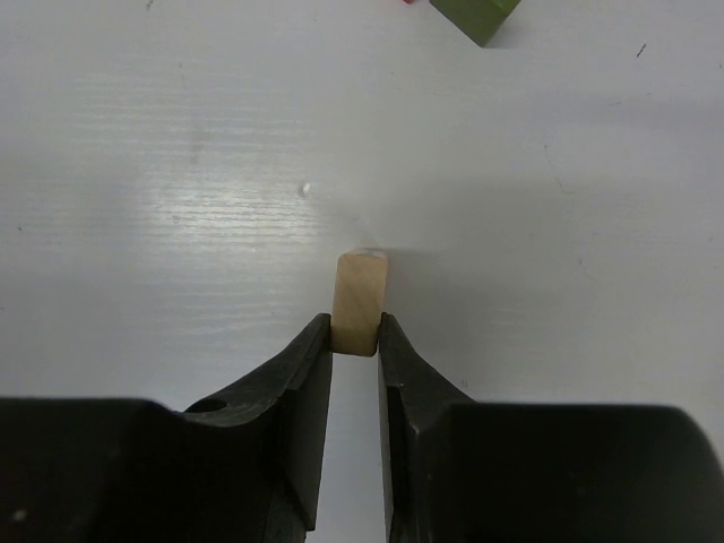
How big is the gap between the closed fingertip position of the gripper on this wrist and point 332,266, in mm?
45

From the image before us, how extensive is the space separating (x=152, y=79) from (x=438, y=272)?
0.141 metres

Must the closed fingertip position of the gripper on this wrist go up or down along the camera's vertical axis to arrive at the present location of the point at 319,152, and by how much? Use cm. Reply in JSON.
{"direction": "up", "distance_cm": 6.7}

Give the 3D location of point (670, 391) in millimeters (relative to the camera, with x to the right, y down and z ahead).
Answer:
(137, 57, 201)

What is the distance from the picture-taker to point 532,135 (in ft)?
0.615

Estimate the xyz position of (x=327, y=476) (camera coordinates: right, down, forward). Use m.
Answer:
(-0.020, 0.092, 0.195)

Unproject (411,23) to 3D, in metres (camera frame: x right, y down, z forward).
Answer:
(0.016, -0.100, 0.181)

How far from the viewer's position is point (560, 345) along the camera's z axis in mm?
196

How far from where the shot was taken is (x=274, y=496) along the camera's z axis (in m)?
0.063

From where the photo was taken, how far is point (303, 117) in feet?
0.595

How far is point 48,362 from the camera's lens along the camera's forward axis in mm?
184

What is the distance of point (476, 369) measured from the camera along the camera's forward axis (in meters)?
0.195

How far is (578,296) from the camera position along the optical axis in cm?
19.5

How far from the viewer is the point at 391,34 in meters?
0.181

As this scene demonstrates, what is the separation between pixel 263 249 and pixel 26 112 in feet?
0.352

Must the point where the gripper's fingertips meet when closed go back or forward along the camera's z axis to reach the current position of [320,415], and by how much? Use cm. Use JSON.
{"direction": "back", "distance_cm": 4.1}

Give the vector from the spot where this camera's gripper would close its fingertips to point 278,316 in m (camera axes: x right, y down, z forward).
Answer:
(-0.034, 0.001, 0.039)

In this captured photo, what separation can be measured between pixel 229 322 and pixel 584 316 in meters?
0.155

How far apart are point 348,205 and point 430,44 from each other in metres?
0.074

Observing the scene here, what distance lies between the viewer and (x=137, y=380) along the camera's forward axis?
7.35 inches

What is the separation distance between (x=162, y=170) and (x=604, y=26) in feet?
0.636

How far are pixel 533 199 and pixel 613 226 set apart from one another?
0.038 m
